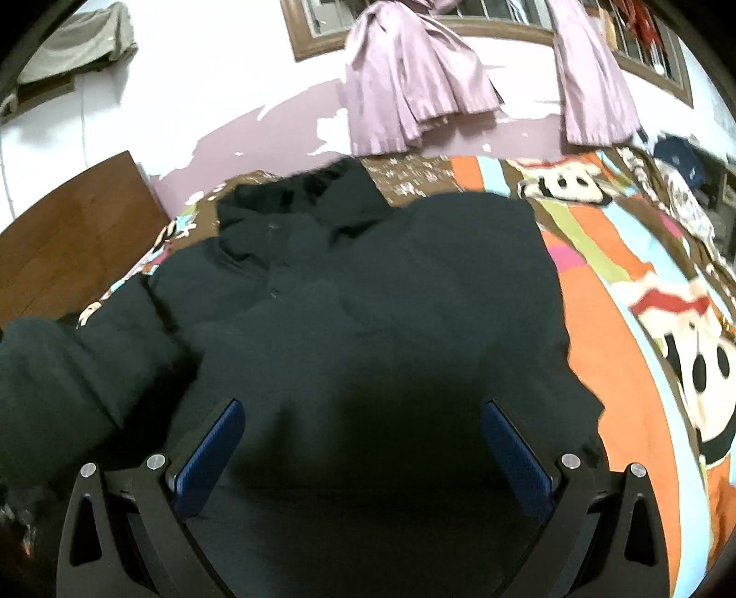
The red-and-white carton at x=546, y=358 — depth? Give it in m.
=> no red-and-white carton in this image
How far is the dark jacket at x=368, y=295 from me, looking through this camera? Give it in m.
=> 0.221
